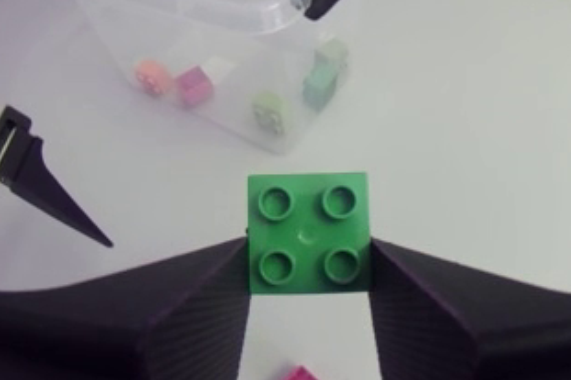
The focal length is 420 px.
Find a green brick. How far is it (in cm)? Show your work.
Position in the image: (307, 232)
Edge pixels: (246, 233), (369, 233)
Span in the image = 369 - 246 = 123 px
Actual span: about 3.3 cm
Depth = focal length * actual span / span in the image = 420 * 3.3 / 123 = 11.3 cm
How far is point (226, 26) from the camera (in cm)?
24.1
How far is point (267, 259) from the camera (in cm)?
10.7
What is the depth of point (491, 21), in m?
0.500
